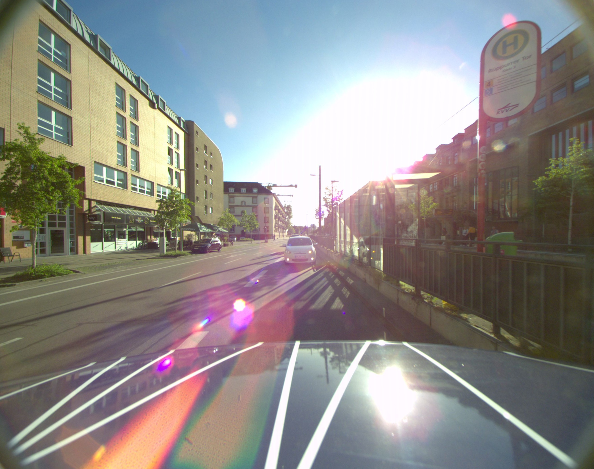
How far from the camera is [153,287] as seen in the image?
7413 millimetres

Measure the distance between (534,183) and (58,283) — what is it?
23.5 metres

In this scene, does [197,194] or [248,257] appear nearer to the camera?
[248,257]

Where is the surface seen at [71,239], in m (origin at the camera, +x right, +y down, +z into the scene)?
(-18.18, 0.20, 16.72)

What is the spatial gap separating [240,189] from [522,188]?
6457 centimetres

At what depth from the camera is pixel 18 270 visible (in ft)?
36.0

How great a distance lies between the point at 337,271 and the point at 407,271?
4841 mm

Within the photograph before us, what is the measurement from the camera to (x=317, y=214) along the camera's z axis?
3146 cm

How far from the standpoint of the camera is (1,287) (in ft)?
26.0

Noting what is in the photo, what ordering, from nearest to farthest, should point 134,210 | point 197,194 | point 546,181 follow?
point 546,181, point 134,210, point 197,194

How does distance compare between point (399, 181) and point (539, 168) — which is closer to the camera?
point (399, 181)

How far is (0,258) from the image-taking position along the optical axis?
12618mm

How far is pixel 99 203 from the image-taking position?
750 inches

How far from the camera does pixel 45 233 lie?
17.4 m

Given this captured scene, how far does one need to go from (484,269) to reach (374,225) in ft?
11.2

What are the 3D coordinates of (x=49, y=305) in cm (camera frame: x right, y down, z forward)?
(-682, 188, 572)

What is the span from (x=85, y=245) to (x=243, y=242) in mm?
28426

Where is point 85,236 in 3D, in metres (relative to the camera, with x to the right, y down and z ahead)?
(-18.02, -0.05, 17.64)

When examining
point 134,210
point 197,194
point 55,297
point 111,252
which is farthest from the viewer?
point 197,194

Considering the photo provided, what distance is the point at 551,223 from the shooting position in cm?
2316

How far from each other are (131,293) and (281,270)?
18.4 ft

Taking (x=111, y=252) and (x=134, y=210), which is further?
(x=134, y=210)

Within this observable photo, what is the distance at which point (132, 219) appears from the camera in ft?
68.1
